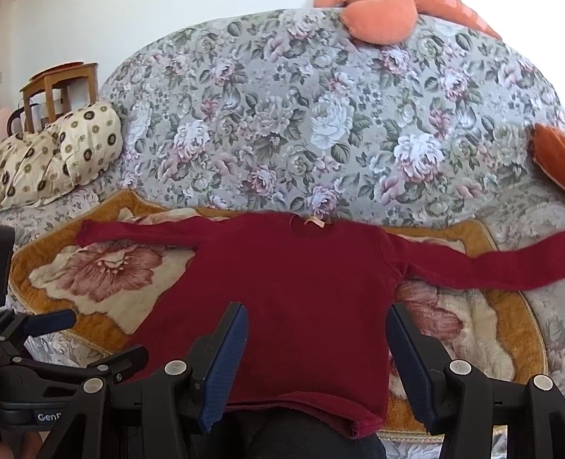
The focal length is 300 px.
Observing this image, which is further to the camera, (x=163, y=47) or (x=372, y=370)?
(x=163, y=47)

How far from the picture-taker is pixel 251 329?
380 mm

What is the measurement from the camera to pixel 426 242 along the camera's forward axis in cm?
56.6

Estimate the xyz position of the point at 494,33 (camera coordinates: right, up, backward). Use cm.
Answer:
(58.4, 57.2, -54.2)

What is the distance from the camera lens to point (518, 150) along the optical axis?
53.2 cm

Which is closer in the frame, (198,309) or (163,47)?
(198,309)

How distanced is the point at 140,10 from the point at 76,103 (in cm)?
58.1

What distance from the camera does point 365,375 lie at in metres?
0.305

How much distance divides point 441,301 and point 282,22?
0.739 meters

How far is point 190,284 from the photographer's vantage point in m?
0.476

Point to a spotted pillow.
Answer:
(36,157)

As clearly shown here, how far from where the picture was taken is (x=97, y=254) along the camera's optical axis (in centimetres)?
58.0

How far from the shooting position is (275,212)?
28.93 inches

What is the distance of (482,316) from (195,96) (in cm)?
85.3

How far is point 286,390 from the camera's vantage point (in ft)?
0.967

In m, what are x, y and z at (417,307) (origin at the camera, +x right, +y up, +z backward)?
(0.200, -0.117, -0.401)

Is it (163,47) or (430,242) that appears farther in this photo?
(163,47)

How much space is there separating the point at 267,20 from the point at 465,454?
859 mm
